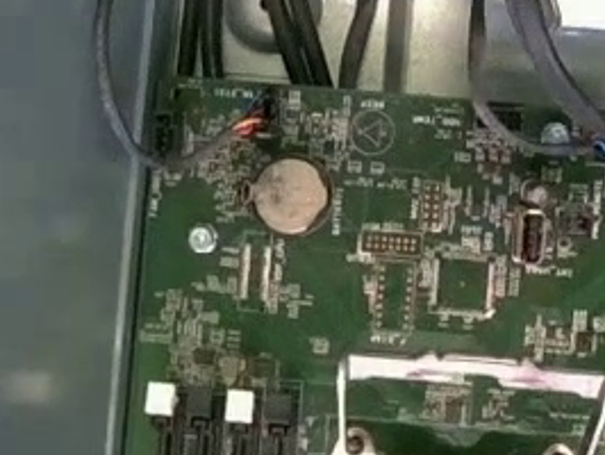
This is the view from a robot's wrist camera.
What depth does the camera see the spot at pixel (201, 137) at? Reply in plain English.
The distance between the lens and the spot at pixel (201, 137) is 25.6 centimetres.
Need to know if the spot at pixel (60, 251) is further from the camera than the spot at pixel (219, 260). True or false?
false
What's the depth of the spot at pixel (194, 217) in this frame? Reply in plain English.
The spot at pixel (194, 217) appears at a camera distance of 25.8 centimetres.
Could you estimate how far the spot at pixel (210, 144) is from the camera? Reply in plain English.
The distance from the camera to the spot at pixel (210, 144) is 23.8 centimetres.
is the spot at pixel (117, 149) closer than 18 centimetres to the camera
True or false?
false
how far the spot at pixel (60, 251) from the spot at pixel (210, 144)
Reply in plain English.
The distance separating the spot at pixel (60, 251) and the spot at pixel (210, 144) is roughly 4.8 centimetres.
